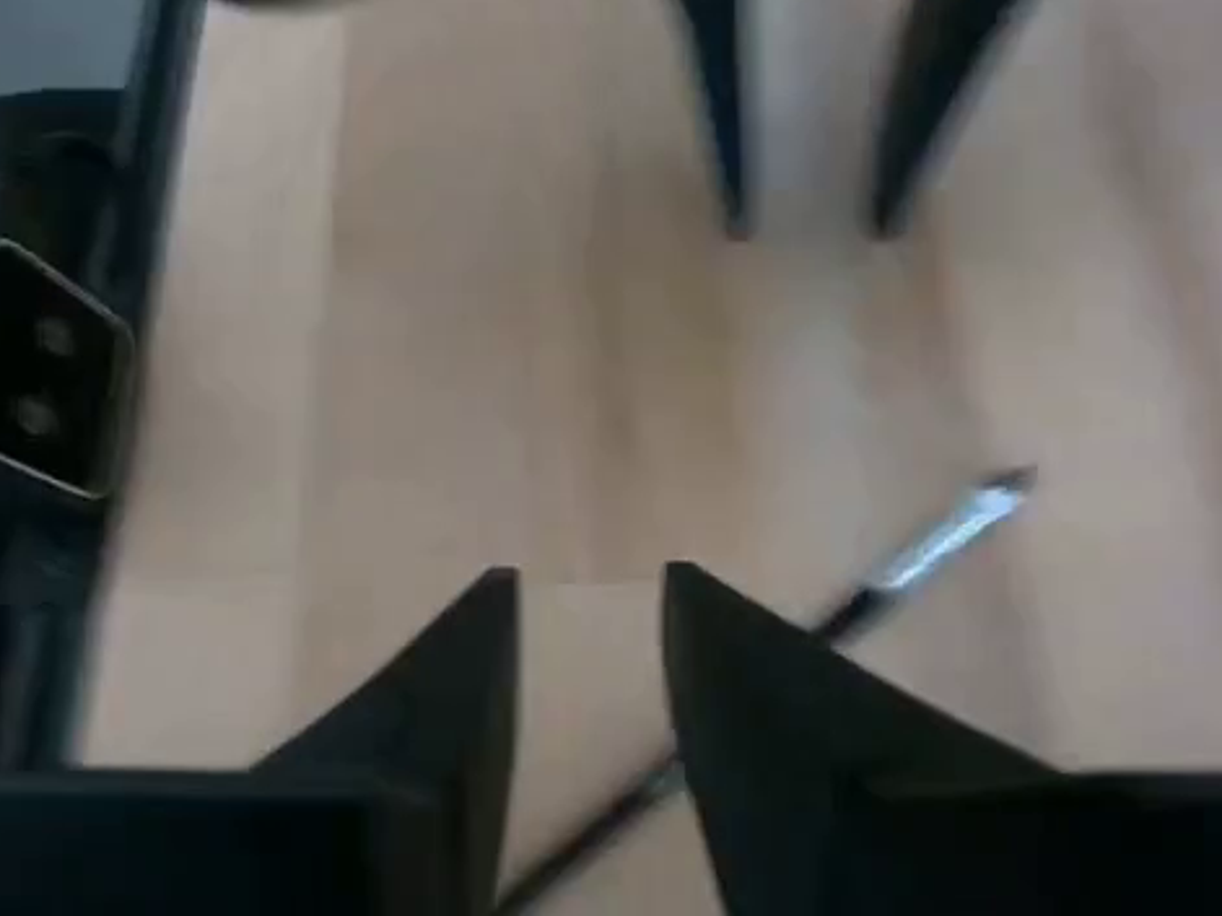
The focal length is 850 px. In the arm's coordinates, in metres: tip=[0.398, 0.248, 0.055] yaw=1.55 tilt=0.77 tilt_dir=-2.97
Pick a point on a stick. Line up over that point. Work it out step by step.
Stick: pixel (924, 546)
Where the gripper would land: (621, 663)
Gap right in the image ~ 0.060 m
Gap up in the image ~ 0.020 m
Image right, in the arm's axes = (cos(yaw), sin(yaw)) = (cos(1.55), sin(1.55)) = (0.021, 1.000)
Image up, in the arm's axes = (-sin(yaw), cos(yaw)) = (-1.000, 0.021)
Move = gap right * image right + gap up * image up = 0.060 * (0.021, 1.000) + 0.020 * (-1.000, 0.021) = (-0.019, 0.060) m
Goal = tip + move = (0.398, 0.248) + (-0.019, 0.060) = (0.379, 0.308) m
Distance to move = sqrt((-0.019)**2 + 0.060**2) = 0.063 m
Lined up before moving (within 0.02 m)? 0.063 >= 0.02, so no
